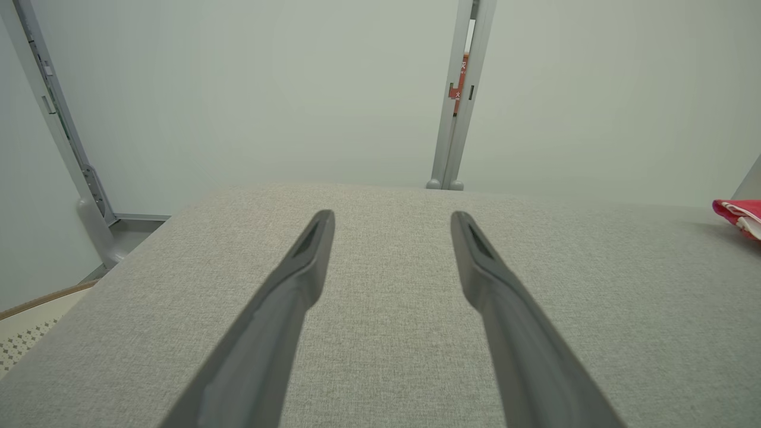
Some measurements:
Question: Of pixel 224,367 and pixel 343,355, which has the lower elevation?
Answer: pixel 343,355

